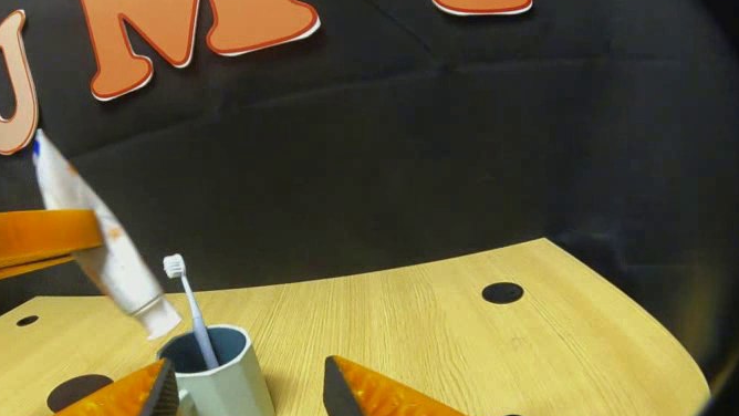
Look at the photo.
Which has more distance from the camera: the dark round coaster located at 80,390 or the pale blue-green cup located at 225,392? -> The farther one is the dark round coaster.
Which has more distance from the camera: the spot at 284,175 or the wooden desk located at 470,381? -> The farther one is the spot at 284,175.
Which has more distance from the camera: the spot at 235,270 or the spot at 237,49? -> The farther one is the spot at 235,270.
Which has more distance from the camera: the spot at 53,368 or the spot at 63,30? -> The farther one is the spot at 63,30.
Report the point-to-point distance between the wooden desk located at 470,381 and the pale blue-green cup located at 225,392. -> They're about 20.7 cm apart.
